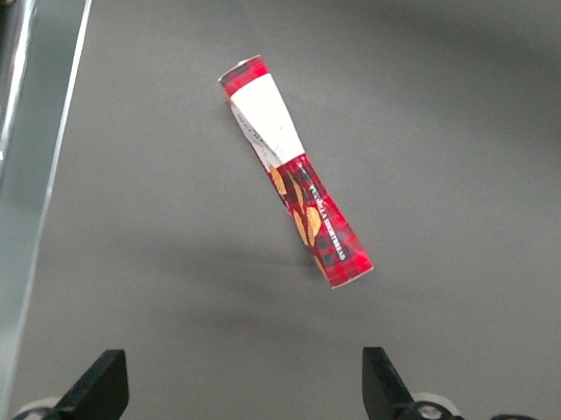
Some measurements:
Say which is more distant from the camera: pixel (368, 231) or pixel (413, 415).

pixel (368, 231)

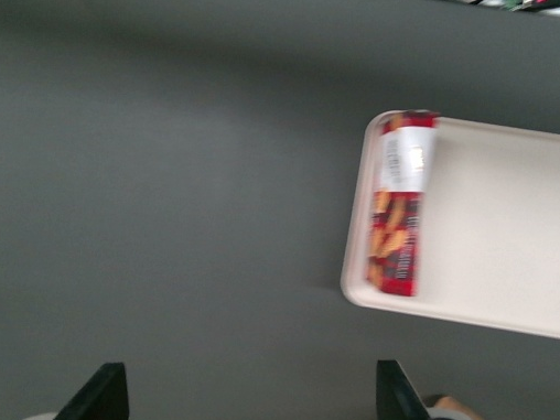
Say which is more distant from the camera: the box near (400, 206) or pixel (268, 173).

pixel (268, 173)

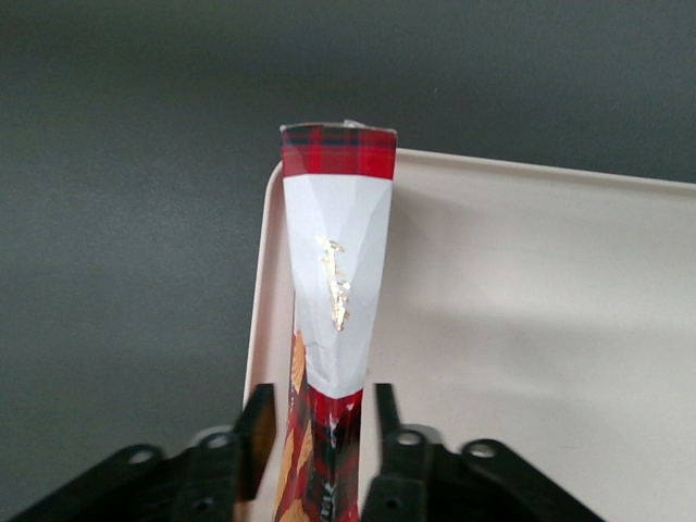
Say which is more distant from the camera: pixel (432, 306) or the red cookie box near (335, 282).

pixel (432, 306)

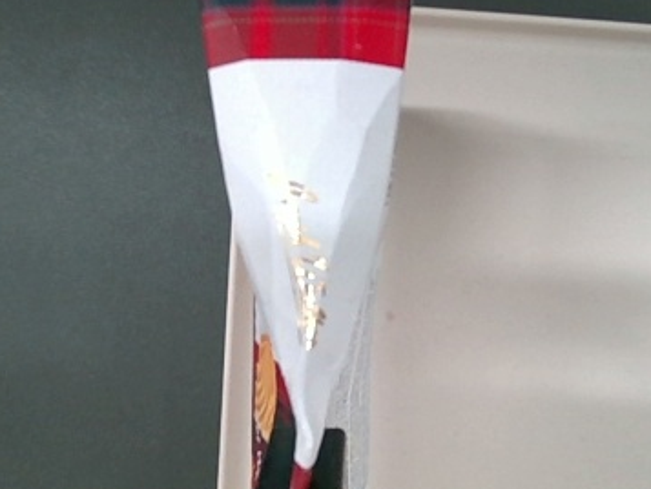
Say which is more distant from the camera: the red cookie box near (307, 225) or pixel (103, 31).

pixel (103, 31)

